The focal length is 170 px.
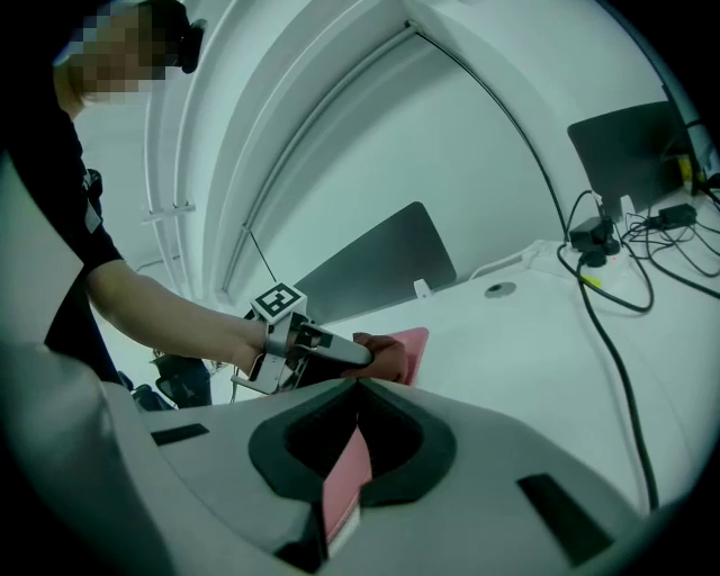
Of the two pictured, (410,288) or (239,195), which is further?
(239,195)

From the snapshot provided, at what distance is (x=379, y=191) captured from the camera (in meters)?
0.68

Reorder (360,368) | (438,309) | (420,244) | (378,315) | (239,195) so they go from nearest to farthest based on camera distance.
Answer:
(360,368) → (438,309) → (420,244) → (378,315) → (239,195)

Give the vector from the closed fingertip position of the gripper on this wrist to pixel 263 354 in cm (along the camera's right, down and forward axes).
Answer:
(-11.9, 3.1, 9.6)

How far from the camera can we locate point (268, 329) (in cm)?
19.9

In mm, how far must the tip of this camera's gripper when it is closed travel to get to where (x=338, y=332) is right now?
527

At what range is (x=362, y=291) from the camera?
59.7 cm

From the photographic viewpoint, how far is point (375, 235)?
1.589 ft

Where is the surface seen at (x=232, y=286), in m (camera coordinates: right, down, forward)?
(-1.884, -0.084, 2.205)

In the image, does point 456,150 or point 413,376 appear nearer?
point 413,376

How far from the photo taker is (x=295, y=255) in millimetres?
1150

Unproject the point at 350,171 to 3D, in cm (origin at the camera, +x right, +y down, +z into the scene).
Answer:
(-4.0, -57.0, 70.9)

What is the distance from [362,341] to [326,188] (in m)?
0.85

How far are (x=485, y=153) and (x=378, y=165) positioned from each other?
42.4 cm

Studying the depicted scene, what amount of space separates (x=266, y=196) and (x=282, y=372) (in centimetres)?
135.1

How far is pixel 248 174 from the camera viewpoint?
88.3cm

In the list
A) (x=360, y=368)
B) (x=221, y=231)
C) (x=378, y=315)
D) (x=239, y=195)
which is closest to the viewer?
(x=360, y=368)

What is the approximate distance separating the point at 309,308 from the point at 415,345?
1.989 feet

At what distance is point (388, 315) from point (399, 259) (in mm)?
170

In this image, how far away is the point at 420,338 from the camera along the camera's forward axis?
308 mm

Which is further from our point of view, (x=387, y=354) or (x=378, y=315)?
(x=378, y=315)

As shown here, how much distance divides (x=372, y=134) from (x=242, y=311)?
2743mm

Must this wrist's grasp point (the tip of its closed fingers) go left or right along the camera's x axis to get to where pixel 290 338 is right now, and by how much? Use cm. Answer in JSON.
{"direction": "left", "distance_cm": 8.2}

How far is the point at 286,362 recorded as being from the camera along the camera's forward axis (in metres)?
0.20

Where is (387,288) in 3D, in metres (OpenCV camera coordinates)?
(0.092, -0.010, 0.539)

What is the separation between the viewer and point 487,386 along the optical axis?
0.15m

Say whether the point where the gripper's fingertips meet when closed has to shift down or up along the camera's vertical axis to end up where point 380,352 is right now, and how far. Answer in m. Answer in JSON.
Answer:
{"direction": "down", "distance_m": 0.030}
